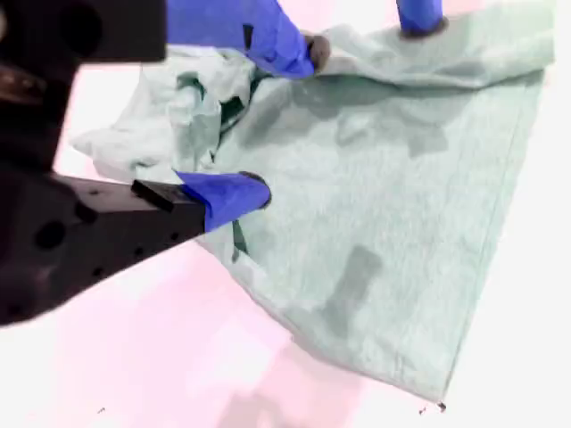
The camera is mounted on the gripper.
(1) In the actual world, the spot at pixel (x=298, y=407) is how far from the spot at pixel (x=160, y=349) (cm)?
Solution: Just about 8.8 cm.
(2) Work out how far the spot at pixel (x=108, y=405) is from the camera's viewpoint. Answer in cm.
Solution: About 20.6 cm.
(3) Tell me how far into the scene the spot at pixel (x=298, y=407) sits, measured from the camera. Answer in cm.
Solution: I'd estimate 15.6 cm.
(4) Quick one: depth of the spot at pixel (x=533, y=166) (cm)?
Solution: That's 14.4 cm.
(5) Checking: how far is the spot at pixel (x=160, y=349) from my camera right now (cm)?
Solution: Its depth is about 20.4 cm.
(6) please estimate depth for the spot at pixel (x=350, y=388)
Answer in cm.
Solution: It's roughly 14.9 cm from the lens.
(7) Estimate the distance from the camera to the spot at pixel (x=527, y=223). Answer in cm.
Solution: Roughly 14.0 cm from the viewpoint.
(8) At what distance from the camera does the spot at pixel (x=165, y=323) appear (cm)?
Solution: I'd estimate 21.0 cm.
